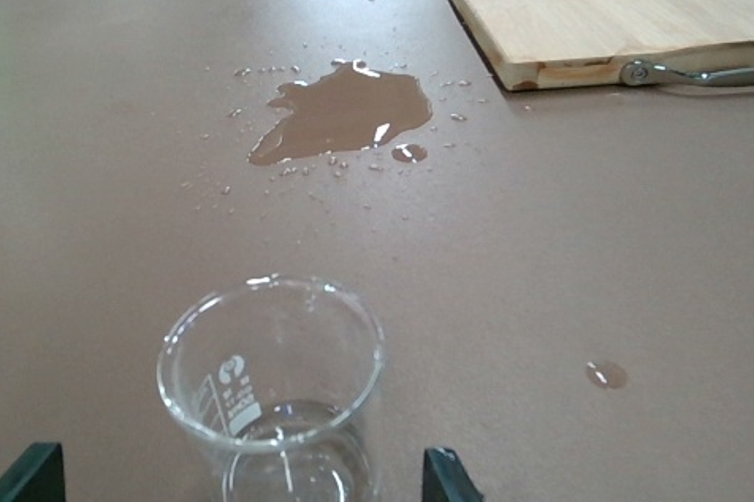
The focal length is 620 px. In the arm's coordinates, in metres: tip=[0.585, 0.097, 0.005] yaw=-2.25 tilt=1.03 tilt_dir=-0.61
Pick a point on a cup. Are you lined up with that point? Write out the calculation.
Cup: pixel (273, 415)
Spot straight below the gripper: (248, 460)
Offset right in the image: about 0.005 m
Offset up in the image: about 0.021 m
Image right, in the arm's axes = (cos(yaw), sin(yaw)) = (cos(-2.25), sin(-2.25)) = (-0.628, -0.778)
Image up, in the arm's axes = (-sin(yaw), cos(yaw)) = (0.778, -0.628)
Move = offset right * image right + offset up * image up = 0.005 * (-0.628, -0.778) + 0.021 * (0.778, -0.628) = (0.013, -0.017) m
Goal = tip + move = (0.585, 0.097) + (0.013, -0.017) = (0.598, 0.080) m
Distance to move = sqrt(0.013^2 + (-0.017)^2) = 0.021 m
Lined up (within 0.02 m)? 0.021 >= 0.02, so no
